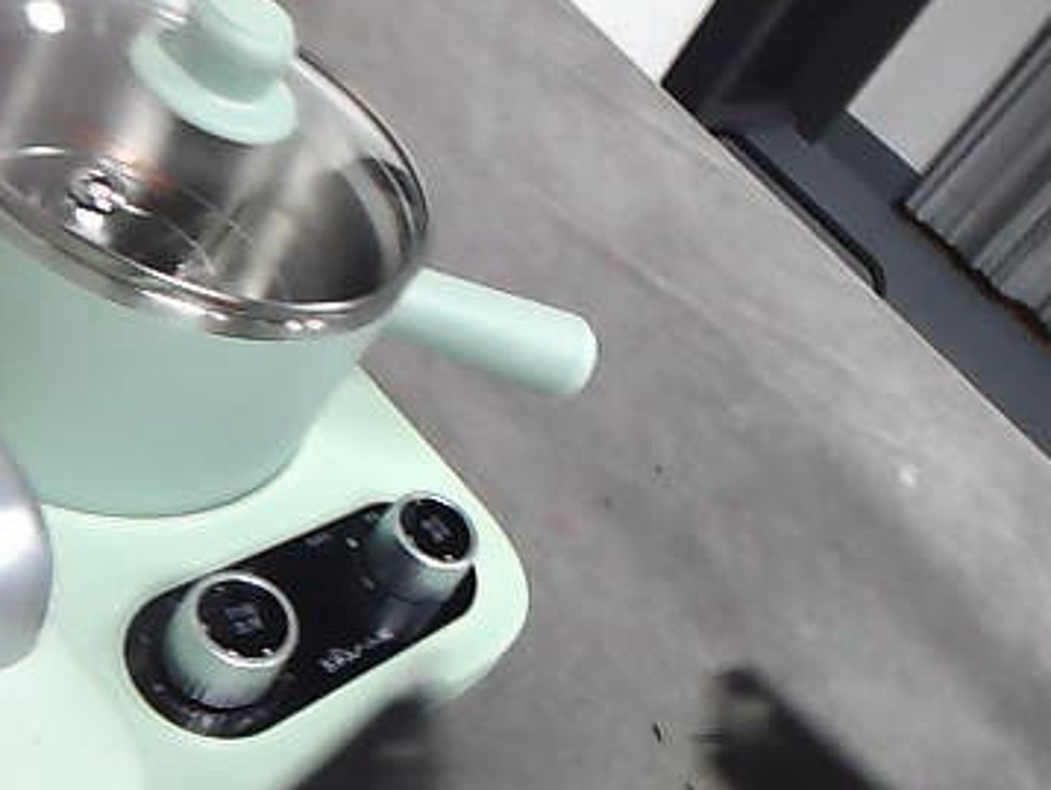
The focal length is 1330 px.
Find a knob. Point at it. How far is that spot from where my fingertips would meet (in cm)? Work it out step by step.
Where the fingertips would meet: pixel (590, 715), depth ≈ 12.3 cm
Knob: pixel (236, 621), depth ≈ 36.6 cm
Ahead = object depth - fingertip depth = 36.6 - 12.3 = 24.3 cm
Right of the fingertips ≈ -9.5 cm
Down from the fingertips ≈ 3.2 cm
Straight-line distance = √(ahead² + right² + down²) = √(24.3² + (-9.5)² + 3.2²) = 26.3 cm
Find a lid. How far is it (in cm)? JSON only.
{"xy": [189, 142], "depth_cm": 38.0}
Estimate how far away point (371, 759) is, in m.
0.104
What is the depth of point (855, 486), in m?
0.769
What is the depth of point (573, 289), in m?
0.756
